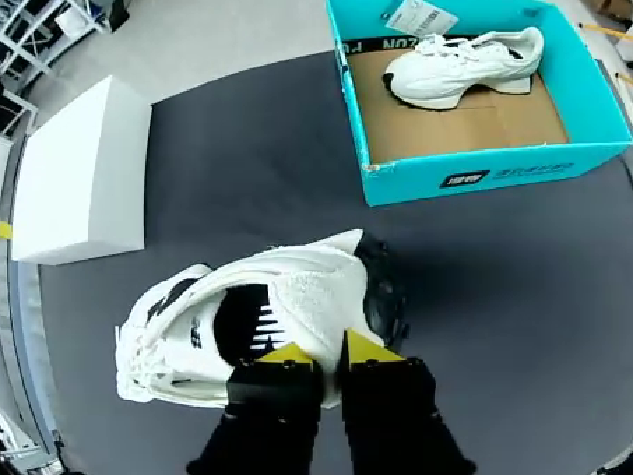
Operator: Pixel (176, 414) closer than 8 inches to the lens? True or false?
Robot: False
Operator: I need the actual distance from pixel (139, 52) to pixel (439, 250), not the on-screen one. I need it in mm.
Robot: About 2489 millimeters apart.
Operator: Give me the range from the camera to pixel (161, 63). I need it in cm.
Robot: Pixel (161, 63) sits about 156.0 centimeters away.
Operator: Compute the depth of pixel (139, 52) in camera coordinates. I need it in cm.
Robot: The depth is 164.9 centimeters.
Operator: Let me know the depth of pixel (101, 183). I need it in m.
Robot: Roughly 0.368 meters from the viewpoint.
